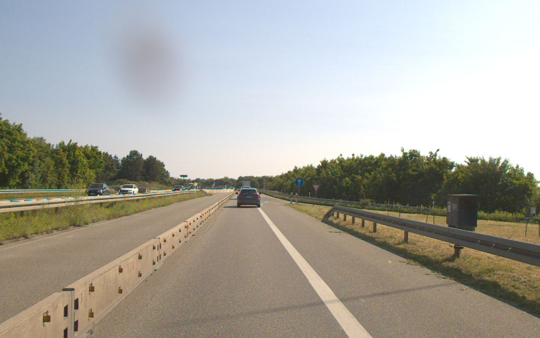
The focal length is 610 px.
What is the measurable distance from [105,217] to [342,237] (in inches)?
525

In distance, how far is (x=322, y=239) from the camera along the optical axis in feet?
59.3

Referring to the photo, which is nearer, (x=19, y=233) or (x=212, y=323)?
(x=212, y=323)

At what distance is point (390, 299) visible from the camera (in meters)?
8.49

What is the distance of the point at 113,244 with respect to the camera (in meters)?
16.0

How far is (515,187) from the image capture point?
53.5 m

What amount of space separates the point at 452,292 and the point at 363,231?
11.5 metres

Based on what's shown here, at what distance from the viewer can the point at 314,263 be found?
40.2 feet

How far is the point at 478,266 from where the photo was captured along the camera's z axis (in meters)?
11.3

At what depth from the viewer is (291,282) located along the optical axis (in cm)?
1004

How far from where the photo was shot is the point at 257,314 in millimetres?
7279

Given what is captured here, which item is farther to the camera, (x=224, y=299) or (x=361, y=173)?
(x=361, y=173)

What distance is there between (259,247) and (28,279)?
6811 millimetres

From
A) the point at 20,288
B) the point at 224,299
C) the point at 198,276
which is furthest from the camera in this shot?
the point at 198,276

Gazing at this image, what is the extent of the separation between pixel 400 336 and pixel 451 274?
16.9 ft

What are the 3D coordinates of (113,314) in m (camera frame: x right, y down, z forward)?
(-1.85, 1.64, 7.13)

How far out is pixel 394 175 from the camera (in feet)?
220

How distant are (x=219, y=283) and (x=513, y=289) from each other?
4.43 metres

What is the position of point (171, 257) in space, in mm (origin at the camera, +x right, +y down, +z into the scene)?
(-2126, 1824, 13036)

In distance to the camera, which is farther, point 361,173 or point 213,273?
point 361,173

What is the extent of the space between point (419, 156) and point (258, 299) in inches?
2430

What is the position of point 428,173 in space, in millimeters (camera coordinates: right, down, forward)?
(16187, 409, 62464)

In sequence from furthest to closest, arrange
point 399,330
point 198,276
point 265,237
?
1. point 265,237
2. point 198,276
3. point 399,330
